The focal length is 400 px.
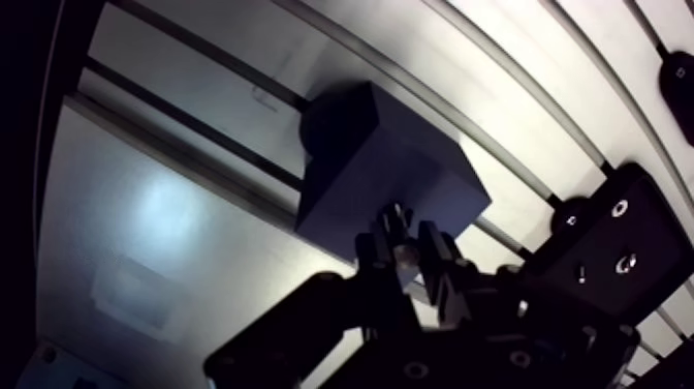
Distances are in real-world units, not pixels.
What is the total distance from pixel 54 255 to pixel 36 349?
0.184 metres

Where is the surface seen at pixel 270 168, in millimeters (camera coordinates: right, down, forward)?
(-43, -21, 272)

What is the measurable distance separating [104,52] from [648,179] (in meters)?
0.412

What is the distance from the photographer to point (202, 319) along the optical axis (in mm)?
336

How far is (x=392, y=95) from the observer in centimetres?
23.7

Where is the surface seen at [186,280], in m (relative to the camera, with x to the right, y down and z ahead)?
(-0.121, 0.068, 0.309)

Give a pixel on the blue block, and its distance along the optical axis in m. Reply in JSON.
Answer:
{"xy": [382, 166], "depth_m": 0.183}

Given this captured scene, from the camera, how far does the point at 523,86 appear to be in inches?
9.23

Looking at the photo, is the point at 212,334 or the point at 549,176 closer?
the point at 549,176

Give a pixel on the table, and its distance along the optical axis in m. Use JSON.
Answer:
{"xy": [155, 207], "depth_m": 0.270}

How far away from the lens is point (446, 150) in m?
0.211

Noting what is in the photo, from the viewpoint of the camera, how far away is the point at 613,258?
0.995 feet

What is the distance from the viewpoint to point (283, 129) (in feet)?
0.821

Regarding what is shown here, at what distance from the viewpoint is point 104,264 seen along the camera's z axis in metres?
0.304

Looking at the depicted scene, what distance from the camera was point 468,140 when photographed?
251mm

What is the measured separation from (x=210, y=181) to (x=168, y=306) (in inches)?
5.63

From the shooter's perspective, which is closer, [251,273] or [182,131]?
[182,131]

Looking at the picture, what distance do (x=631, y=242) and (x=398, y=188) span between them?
27.5 cm

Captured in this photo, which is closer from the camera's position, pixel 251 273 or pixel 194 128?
pixel 194 128
